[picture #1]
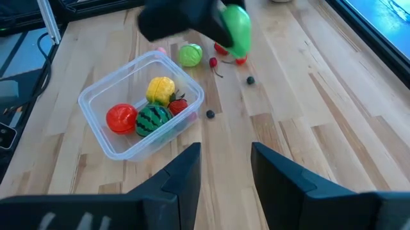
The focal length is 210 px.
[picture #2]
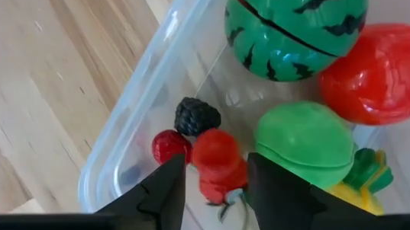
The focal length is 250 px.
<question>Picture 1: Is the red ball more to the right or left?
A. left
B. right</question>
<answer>A.</answer>
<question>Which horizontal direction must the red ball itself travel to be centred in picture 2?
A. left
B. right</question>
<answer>A.</answer>
